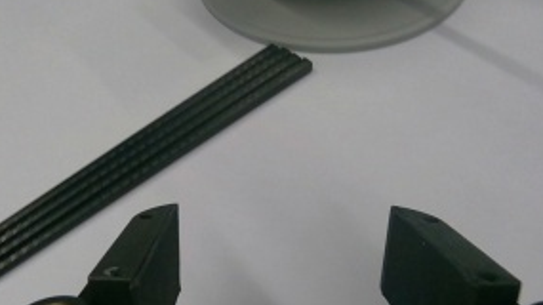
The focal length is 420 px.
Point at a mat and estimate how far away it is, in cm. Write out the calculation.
Location: (334, 14)
Opposite edges: (212, 14), (450, 14)
Apparent span = 450 − 212 = 238 px
Actual span ≈ 12.6 cm
Depth = focal length × actual span / apparent span = 420 × 12.6 / 238 = 22.2 cm
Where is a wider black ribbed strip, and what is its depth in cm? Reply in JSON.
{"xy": [75, 199], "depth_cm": 17.5}
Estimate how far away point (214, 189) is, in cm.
17.5
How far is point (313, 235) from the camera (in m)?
0.16
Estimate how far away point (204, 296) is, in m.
0.15
